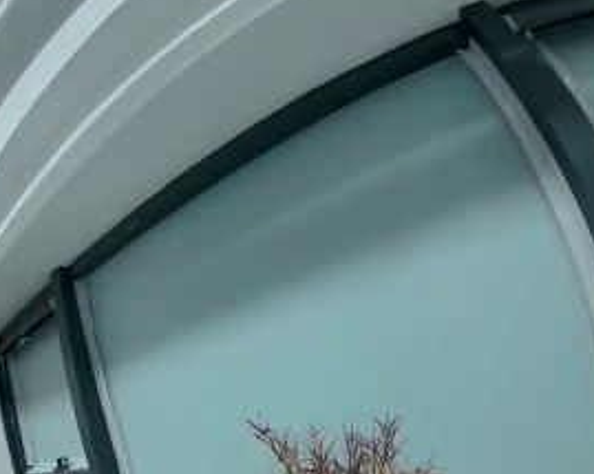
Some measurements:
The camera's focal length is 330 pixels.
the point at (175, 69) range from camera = 72.9 centimeters
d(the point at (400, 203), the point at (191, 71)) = 56.8 centimeters
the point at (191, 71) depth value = 73.9 centimeters
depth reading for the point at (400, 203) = 81.2 centimeters
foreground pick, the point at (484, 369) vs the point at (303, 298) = the point at (484, 369)
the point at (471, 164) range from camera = 77.3 centimeters
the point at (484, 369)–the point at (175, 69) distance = 94.8 centimeters
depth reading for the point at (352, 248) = 83.1 centimeters
